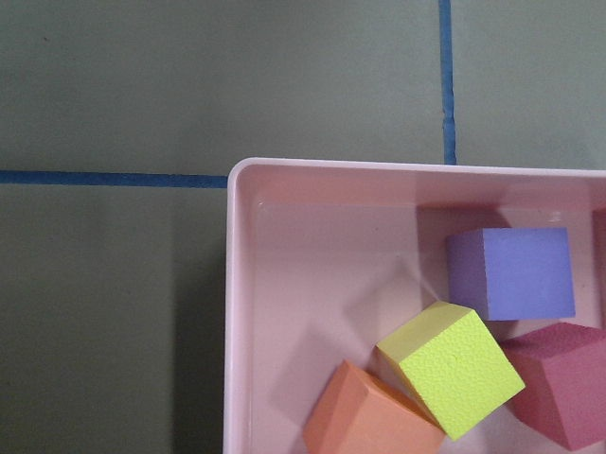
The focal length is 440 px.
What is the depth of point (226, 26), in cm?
35.6
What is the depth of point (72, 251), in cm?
33.3
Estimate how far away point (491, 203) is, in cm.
34.5
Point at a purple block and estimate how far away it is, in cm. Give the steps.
Position in the image: (507, 273)
Endpoints: (509, 228), (512, 319)
Size in the image = sqrt((512 - 509)^2 + (319 - 228)^2) = 91 px
Actual size: about 6.0 cm
Depth = focal length * actual size / size in the image = 440 * 6.0 / 91 = 29.0 cm
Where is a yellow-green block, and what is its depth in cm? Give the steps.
Position in the image: (445, 355)
Endpoints: (416, 316), (489, 413)
Size in the image = sqrt((489 - 416)^2 + (413 - 316)^2) = 121 px
Actual size: about 8.1 cm
Depth = focal length * actual size / size in the image = 440 * 8.1 / 121 = 29.5 cm
